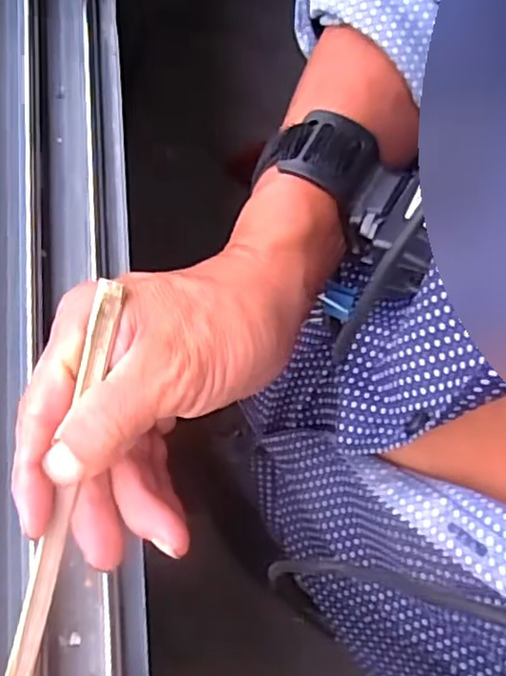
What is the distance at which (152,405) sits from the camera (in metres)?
0.232

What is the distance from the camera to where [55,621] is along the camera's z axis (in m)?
0.299

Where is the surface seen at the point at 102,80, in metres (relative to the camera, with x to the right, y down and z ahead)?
(-0.084, -0.143, 0.344)

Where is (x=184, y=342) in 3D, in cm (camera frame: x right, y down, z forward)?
(-2.6, 0.1, 23.7)

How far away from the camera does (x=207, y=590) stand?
0.596 m

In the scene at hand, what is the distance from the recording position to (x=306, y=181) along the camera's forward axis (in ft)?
0.925

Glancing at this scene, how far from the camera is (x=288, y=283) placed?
10.61 inches

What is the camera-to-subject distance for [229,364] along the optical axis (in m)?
0.243

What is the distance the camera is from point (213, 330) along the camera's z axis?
24.3cm

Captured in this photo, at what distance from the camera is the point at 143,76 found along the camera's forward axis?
1.464 metres

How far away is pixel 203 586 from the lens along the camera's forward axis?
596 millimetres

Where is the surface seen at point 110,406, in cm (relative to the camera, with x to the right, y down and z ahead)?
(-5.3, 2.4, 23.2)
